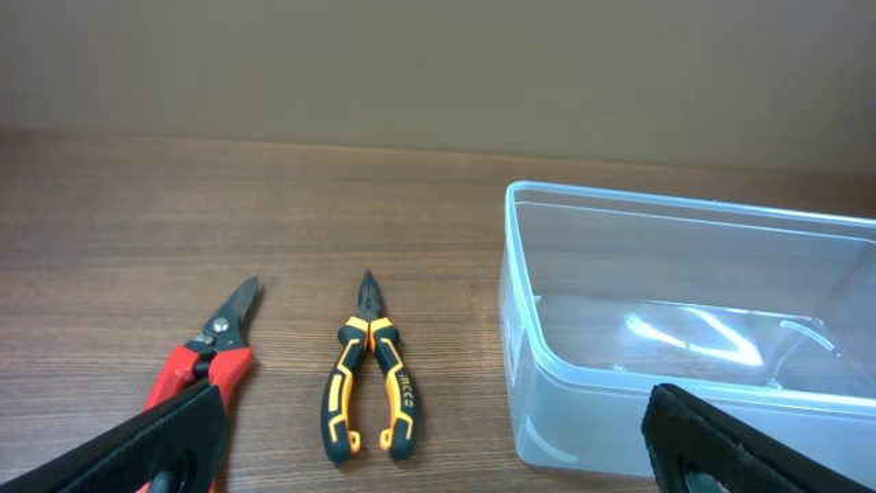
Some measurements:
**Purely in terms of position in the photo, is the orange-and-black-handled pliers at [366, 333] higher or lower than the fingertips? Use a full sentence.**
In the photo, the orange-and-black-handled pliers at [366, 333] appears higher than the fingertips.

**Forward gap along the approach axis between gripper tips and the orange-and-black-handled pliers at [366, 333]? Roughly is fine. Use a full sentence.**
Depth-wise, along the approach, the orange-and-black-handled pliers at [366, 333] lies in front of the fingers by 7 in.

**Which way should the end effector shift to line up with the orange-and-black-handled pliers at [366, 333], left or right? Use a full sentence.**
Horizontally, the orange-and-black-handled pliers at [366, 333] is offset from the gripper to the left.

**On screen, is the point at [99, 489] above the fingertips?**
No.

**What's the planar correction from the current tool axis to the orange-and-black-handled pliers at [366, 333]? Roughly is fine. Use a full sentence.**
The in-plane displacement from the gripper axis to the orange-and-black-handled pliers at [366, 333] amounts to 2 in left and 5 in down.

